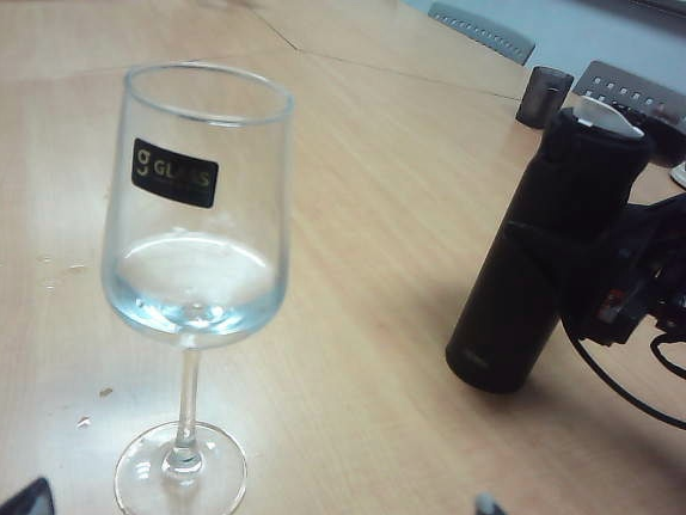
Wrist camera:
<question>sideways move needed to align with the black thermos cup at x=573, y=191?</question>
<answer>Right 160mm.</answer>
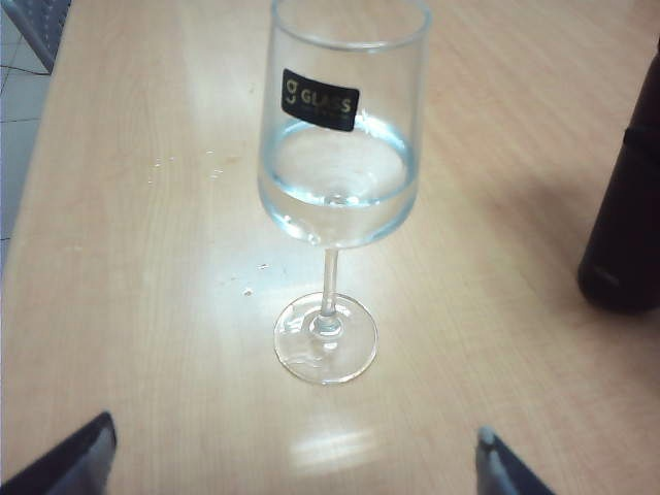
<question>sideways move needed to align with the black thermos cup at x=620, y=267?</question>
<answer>Right 205mm.</answer>
